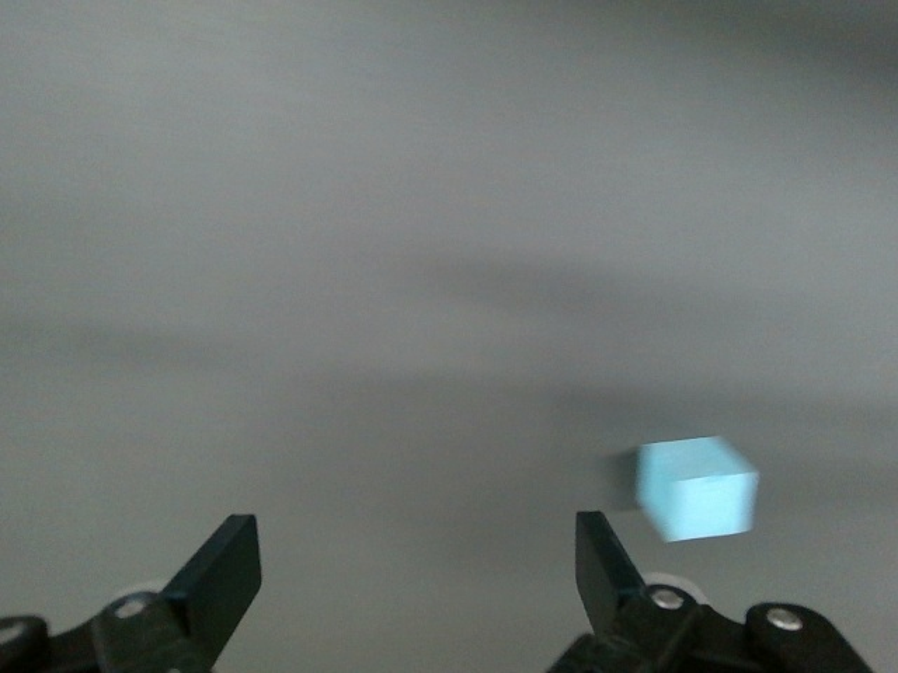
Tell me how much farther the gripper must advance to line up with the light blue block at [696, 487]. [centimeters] 26.9
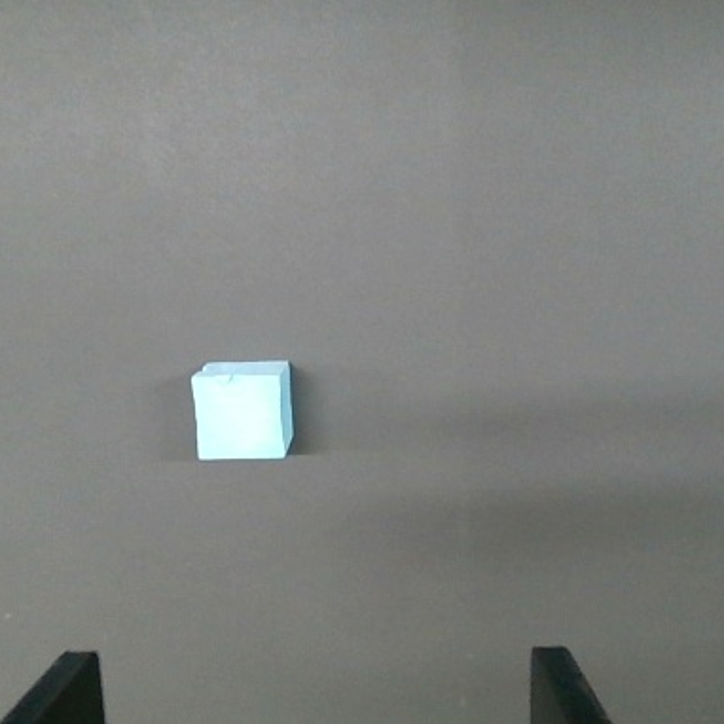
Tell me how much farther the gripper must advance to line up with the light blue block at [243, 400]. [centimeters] 34.6
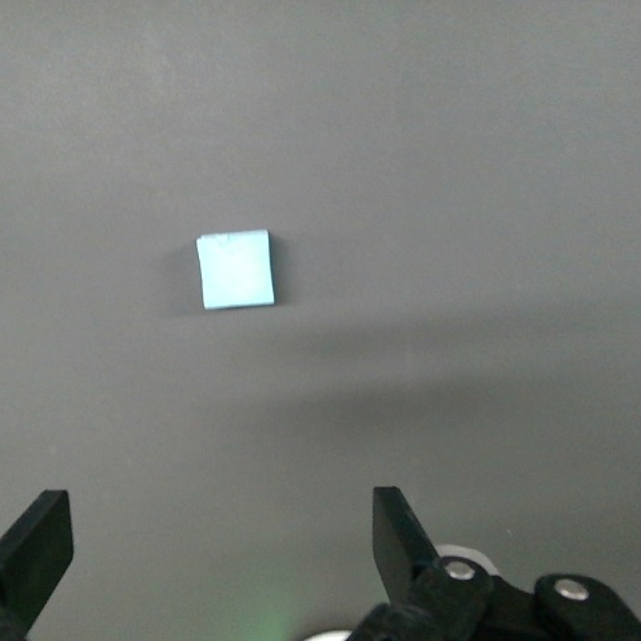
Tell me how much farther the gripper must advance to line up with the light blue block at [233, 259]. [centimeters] 28.5
